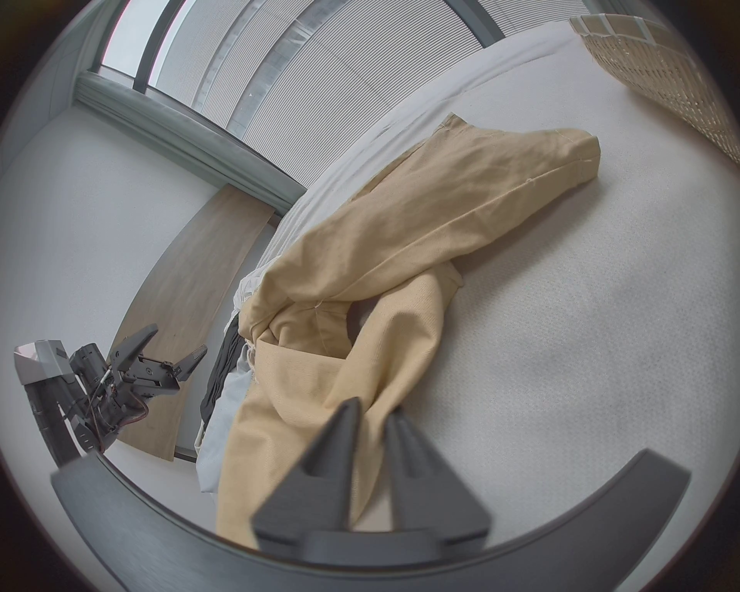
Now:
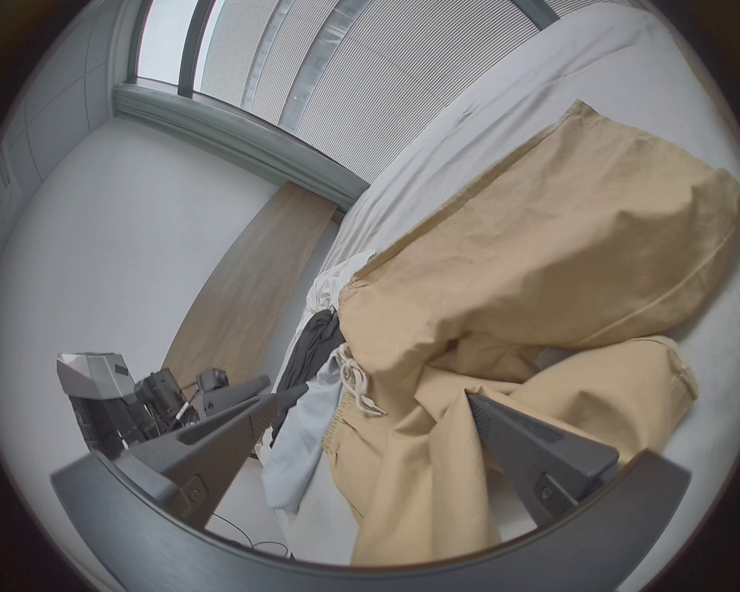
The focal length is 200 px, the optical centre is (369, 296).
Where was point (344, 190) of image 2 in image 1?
[281, 195]
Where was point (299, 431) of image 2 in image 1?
[223, 418]
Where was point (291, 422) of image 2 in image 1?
[218, 412]
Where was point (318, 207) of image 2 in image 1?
[256, 210]
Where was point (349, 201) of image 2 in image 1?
[286, 205]
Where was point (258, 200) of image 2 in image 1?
[197, 202]
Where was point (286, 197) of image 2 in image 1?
[224, 200]
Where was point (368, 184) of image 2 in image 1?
[305, 190]
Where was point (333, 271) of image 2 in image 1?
[257, 272]
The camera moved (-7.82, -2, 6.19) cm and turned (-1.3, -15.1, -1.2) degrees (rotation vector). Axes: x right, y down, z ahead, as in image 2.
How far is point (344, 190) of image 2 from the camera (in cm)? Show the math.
Same point in image 1: (281, 195)
Lens distortion: too large to triangulate
Depth ≈ 117.7 cm
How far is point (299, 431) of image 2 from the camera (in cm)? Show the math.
Same point in image 1: (223, 418)
Lens distortion: too large to triangulate
Depth ≈ 31.3 cm
